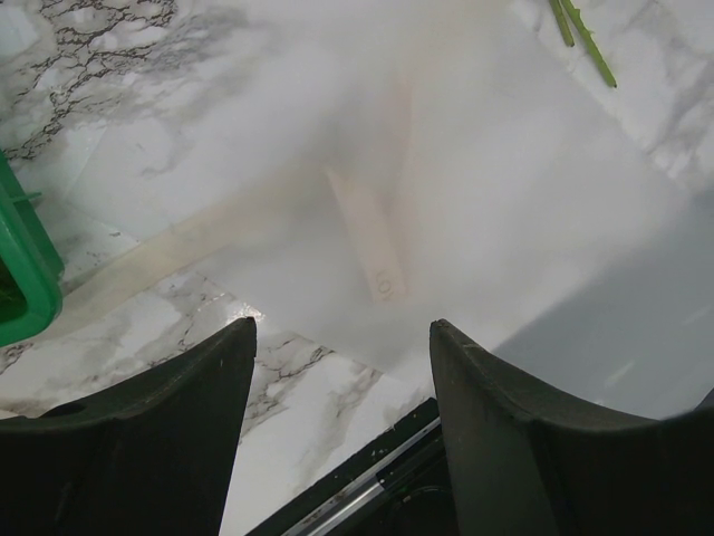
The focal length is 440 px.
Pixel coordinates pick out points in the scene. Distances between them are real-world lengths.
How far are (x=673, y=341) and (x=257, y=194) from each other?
0.393m

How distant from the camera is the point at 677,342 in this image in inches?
15.82

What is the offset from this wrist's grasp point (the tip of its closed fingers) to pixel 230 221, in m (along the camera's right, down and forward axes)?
(-0.076, -0.052, 0.130)

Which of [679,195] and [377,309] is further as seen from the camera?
[679,195]

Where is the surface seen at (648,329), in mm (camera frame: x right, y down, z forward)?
(260, 51, 389)

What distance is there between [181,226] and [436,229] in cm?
17.2

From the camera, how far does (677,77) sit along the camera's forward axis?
1.085ft

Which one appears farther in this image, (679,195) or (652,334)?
(652,334)

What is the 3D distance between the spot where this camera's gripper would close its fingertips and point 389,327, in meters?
0.181

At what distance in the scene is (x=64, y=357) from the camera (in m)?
0.276

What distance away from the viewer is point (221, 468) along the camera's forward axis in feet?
0.373

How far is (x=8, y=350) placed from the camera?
10.52 inches

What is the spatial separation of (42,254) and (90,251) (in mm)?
26

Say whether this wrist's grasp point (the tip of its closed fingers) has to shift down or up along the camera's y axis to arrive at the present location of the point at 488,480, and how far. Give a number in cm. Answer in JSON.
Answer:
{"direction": "down", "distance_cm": 2.1}

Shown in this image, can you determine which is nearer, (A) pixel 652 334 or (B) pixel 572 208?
(B) pixel 572 208

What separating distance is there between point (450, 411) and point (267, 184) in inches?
8.01

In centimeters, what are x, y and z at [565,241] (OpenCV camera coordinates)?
(16.2, -2.5, 34.3)

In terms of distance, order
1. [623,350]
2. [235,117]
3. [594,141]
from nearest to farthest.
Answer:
[235,117] → [594,141] → [623,350]

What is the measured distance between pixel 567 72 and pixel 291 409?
1.036 feet

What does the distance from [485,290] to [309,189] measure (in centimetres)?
15.6

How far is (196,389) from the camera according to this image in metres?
0.097

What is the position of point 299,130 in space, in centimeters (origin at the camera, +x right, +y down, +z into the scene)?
(-3.8, -9.0, 27.4)

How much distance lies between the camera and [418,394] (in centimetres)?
35.2

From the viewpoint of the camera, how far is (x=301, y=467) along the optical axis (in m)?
0.343

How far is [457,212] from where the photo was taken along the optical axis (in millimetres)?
315

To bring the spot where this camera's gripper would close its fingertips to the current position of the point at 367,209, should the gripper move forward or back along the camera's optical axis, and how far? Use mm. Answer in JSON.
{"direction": "forward", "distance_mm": 149}

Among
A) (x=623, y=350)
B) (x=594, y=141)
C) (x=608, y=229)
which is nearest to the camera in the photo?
(x=594, y=141)
